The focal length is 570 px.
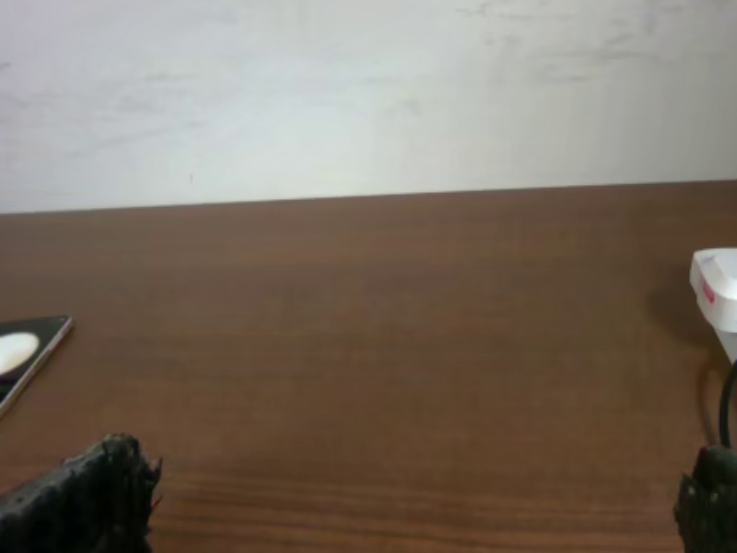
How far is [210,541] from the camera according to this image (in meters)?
0.29

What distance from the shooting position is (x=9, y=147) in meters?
0.69

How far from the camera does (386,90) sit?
57.1 cm

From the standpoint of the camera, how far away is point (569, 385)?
33.8 cm

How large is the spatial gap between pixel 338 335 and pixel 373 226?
0.576 ft

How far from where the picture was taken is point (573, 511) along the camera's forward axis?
0.872 feet

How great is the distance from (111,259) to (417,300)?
0.32 m

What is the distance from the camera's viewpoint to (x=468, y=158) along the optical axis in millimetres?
590

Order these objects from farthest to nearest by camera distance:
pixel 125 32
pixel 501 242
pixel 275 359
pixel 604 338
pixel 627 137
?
pixel 125 32 > pixel 627 137 > pixel 501 242 > pixel 275 359 > pixel 604 338

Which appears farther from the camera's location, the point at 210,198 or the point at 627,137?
the point at 210,198

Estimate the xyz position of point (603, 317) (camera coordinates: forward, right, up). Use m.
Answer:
(0.388, 0.166, -0.029)

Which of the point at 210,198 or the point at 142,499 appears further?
the point at 210,198

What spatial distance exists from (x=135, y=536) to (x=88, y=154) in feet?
2.18

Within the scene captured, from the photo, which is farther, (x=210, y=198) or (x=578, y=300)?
(x=210, y=198)

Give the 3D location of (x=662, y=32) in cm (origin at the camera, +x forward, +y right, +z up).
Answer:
(49.3, 27.2, 22.6)

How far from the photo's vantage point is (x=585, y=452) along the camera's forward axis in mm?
294

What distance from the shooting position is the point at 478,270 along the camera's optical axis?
469 mm

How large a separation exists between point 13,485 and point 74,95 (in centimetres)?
44.7

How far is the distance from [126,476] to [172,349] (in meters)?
0.36

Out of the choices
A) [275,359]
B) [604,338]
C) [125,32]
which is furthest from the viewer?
[125,32]

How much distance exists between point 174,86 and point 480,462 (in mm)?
504

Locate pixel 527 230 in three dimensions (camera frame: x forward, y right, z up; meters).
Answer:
(0.515, 0.149, 0.043)

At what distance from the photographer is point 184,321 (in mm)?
466
